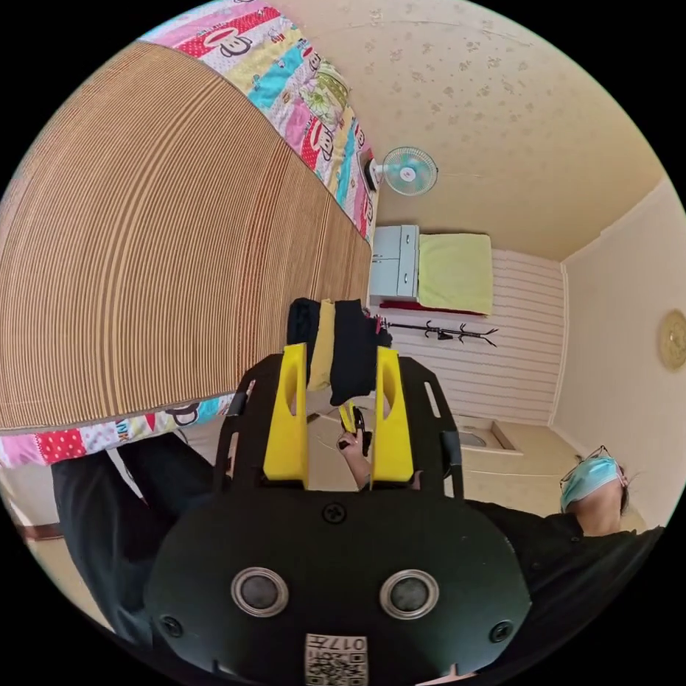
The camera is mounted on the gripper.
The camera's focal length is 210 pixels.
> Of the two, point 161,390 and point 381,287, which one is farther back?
point 381,287
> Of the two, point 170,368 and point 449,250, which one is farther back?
point 449,250
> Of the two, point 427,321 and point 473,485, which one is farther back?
point 427,321
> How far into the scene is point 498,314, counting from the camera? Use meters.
2.56 m
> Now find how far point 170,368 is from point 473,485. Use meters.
2.09 m
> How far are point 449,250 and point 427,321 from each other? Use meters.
1.08 m
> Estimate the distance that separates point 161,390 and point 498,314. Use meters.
3.55 m
